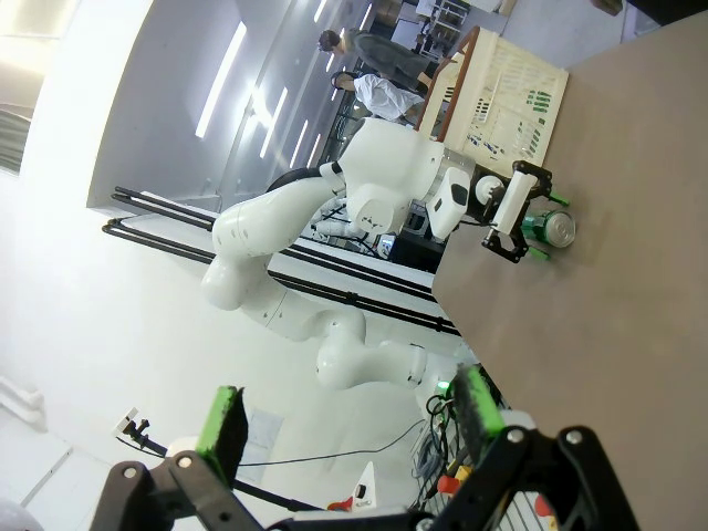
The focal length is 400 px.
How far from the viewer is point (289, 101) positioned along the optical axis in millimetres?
4663

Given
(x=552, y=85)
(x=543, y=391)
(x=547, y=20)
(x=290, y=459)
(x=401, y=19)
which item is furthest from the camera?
(x=401, y=19)

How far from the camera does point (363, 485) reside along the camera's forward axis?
112.9 centimetres

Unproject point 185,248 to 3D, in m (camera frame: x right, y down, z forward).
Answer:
(-0.710, -0.104, 1.573)

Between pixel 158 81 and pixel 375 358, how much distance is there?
2111 millimetres

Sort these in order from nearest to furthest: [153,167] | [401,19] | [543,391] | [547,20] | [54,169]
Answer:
[543,391] < [54,169] < [153,167] < [547,20] < [401,19]

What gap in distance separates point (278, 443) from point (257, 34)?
10.841ft

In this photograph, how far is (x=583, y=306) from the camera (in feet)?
1.47

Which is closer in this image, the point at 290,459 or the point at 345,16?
the point at 290,459

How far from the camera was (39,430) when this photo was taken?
2.03m

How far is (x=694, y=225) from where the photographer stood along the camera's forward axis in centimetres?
28.8

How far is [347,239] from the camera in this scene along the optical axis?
338.1cm

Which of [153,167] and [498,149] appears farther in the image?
[153,167]

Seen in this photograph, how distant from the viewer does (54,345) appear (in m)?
1.91

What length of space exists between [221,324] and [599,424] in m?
1.82

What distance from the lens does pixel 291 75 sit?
4543 millimetres

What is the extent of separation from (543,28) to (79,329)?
4.30 metres

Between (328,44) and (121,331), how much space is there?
8.252 ft

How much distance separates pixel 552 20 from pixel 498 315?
3404 millimetres

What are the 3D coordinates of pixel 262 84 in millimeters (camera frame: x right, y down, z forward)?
(-952, -1964, 3765)

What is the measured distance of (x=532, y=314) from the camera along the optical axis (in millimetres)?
565

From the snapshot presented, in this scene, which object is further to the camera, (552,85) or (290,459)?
(290,459)

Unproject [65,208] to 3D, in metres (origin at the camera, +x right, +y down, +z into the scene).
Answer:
(-1.557, -0.349, 1.738)
